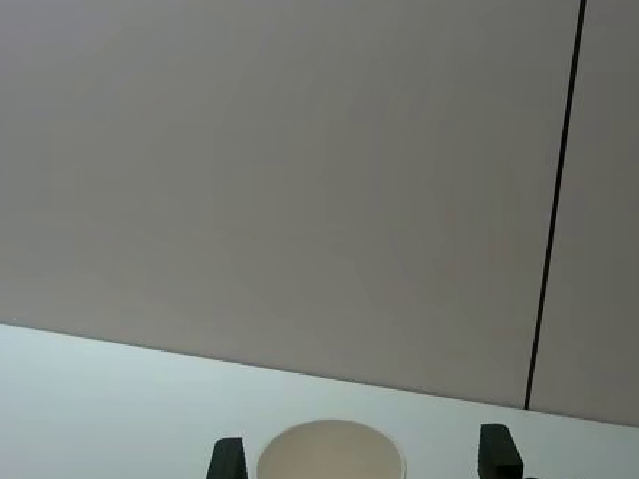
**Question:** Distance from camera: which is greater, point (407, 460) or point (297, 217)?
**Answer:** point (297, 217)

**Question:** Which object, point (165, 22) or point (64, 272), has more distance to the camera?
**Answer:** point (64, 272)

**Question:** Has point (575, 162) got more than 30 centimetres of space between it and the camera?
**Answer:** yes

**Question:** Guess how far point (397, 177) is from the lens. Use cm. Round it. Write numbers in words.
**Answer:** fifty-two centimetres

**Question:** How far from the camera would you say point (552, 356) is? Use cm. Round it. Write numbers in words.
**Answer:** fifty-two centimetres

**Question:** how far apart point (297, 217) and point (64, 272)
Use cm. Round it. Write numbers in words.
**Answer:** thirty-two centimetres

**Question:** Between point (165, 22) and point (407, 460), what's the distance? Use cm. Round it. Write numbers in words.
**Answer:** forty-five centimetres

